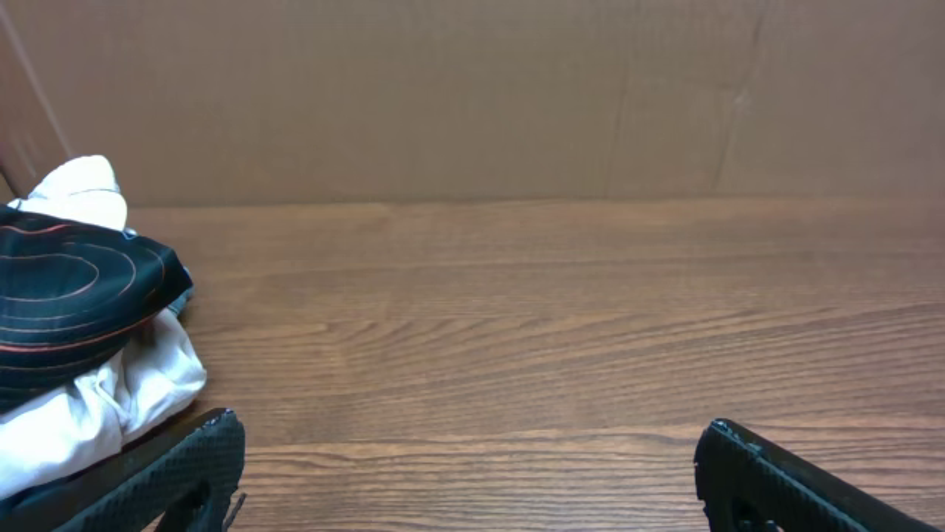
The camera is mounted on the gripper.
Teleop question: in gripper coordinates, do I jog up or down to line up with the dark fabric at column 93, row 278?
Down.
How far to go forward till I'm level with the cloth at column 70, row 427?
Approx. 0.104 meters.
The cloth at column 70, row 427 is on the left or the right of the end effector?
Left.
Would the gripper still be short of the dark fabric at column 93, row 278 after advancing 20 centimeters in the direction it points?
No.
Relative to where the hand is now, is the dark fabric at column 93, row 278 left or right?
Left.
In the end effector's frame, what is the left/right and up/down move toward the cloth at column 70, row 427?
0.199 meters left / 0.102 meters down.
